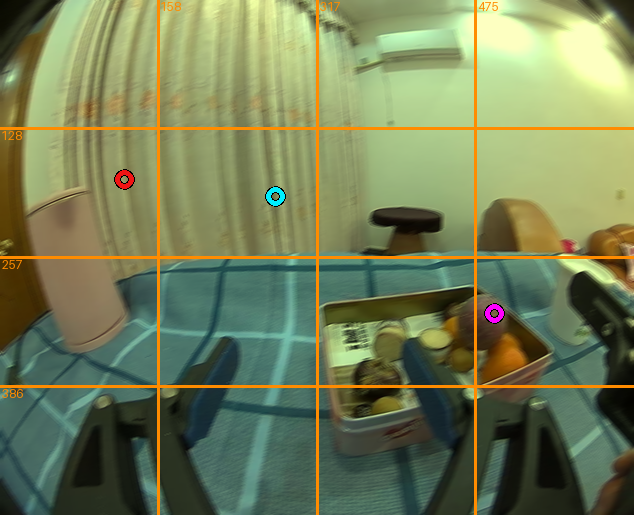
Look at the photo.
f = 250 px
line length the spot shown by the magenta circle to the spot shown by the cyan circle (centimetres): 143
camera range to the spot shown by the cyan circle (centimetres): 148
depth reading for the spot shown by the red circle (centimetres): 73
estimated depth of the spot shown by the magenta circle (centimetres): 17
